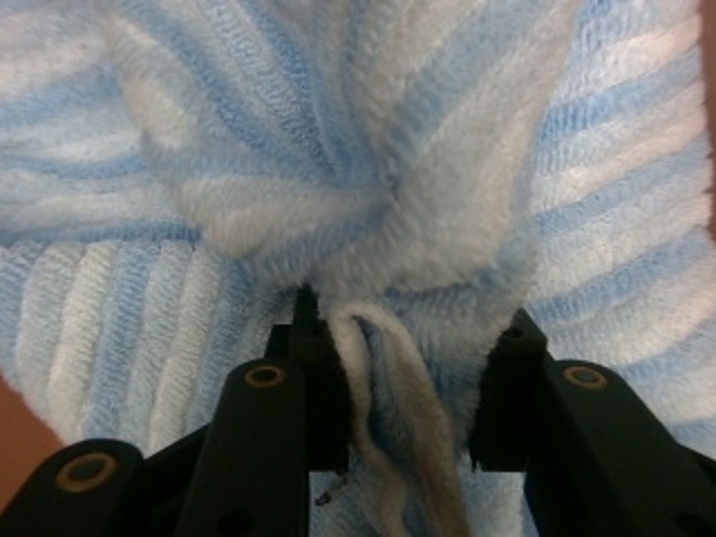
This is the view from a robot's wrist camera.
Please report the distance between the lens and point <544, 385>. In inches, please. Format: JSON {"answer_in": 2.9}
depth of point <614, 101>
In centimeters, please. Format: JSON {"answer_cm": 9.5}
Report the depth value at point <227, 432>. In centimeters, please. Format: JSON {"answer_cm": 6.0}
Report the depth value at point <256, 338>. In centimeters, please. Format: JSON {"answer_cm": 9.6}
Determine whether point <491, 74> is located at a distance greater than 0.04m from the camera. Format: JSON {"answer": true}
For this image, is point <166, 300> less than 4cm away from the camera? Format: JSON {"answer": false}
